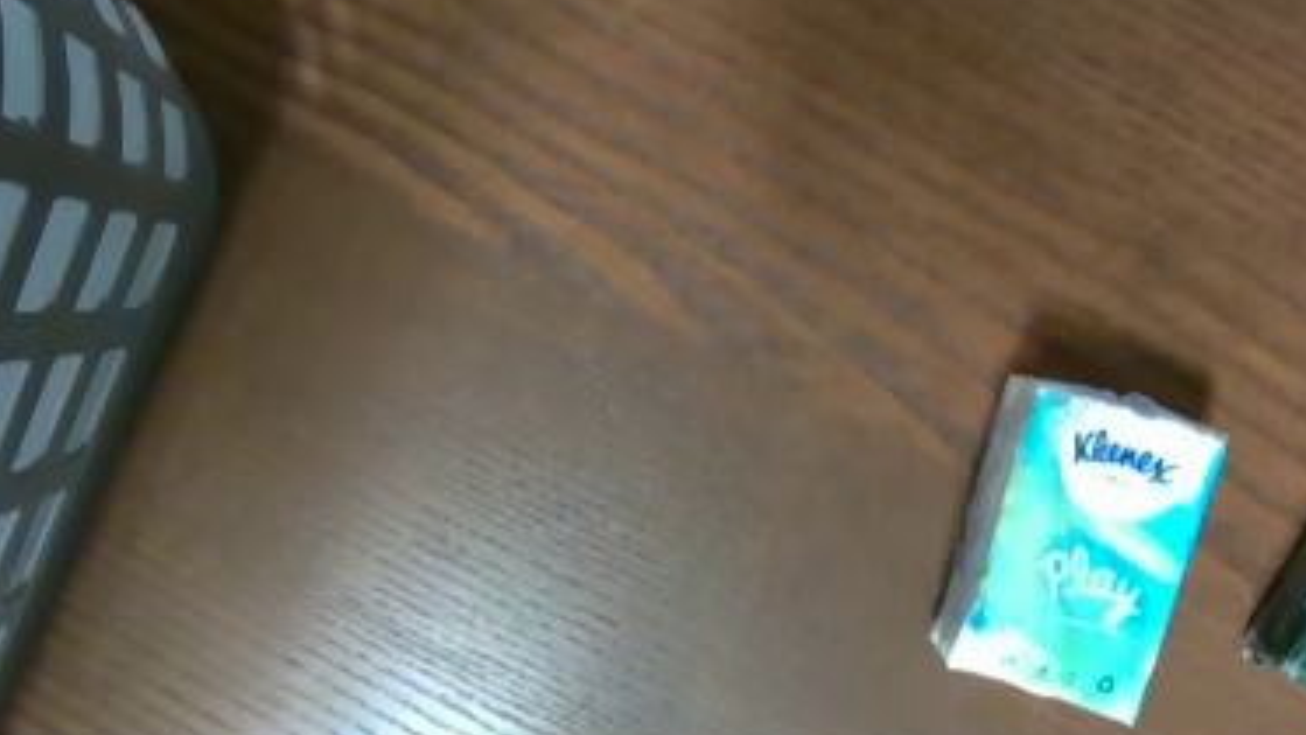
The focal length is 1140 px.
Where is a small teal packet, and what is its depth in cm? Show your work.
Pixel: (1101, 467)
Endpoints: (1029, 688), (1124, 395)
Span in pixels = √((1124 − 1029)² + (688 − 395)²) = 308 px
True span ≈ 7.5 cm
Distance from the camera = focal length × true span ÷ span in pixels = 1140 × 7.5 ÷ 308 = 27.8 cm
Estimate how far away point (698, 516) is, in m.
0.310
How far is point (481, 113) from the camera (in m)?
0.302
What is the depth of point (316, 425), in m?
0.312
